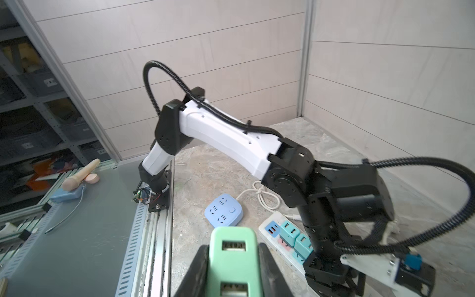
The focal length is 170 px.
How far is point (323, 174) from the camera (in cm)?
25.6
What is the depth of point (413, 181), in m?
0.489
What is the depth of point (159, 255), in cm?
46.0
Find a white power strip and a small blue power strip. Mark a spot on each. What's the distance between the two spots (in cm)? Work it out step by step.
White power strip: at (274, 242), depth ≈ 42.4 cm
Small blue power strip: at (223, 212), depth ≈ 49.4 cm
Gap in the image plane ≈ 14.2 cm
Depth gap = 49.4 - 42.4 = 7.0 cm
Straight-line distance = sqrt(gap in the image plane^2 + depth gap^2) = sqrt(14.2^2 + 7.0^2) = 15.8 cm
